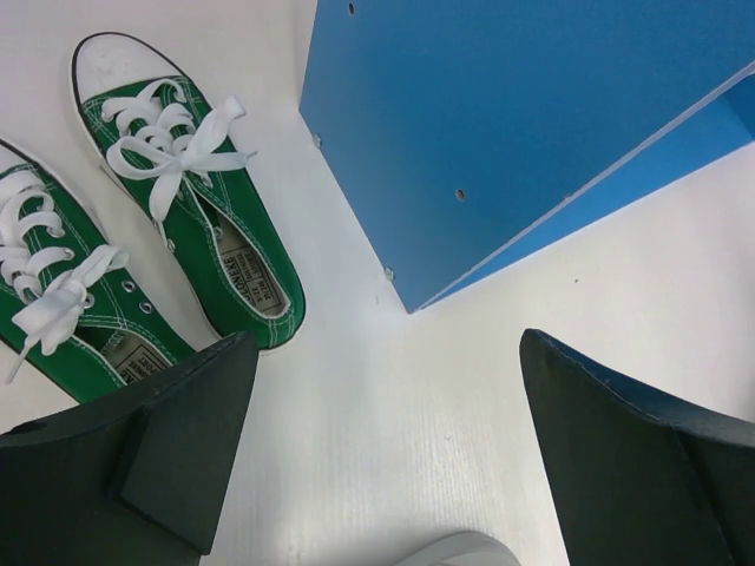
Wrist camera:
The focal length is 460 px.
Prompt: Using top-left origin pixel coordinates, which of the green canvas sneaker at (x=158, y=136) or the green shoe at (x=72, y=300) has the maximum vertical coordinate?
Response: the green shoe

Prompt: A gripper starting at the camera moves straight at a fixed speed. Which of the green shoe or the white toe cap at (x=111, y=61) takes more time to reach?
Response: the white toe cap

Prompt: Should a person facing the camera turn right to look at the green canvas sneaker?
Response: yes

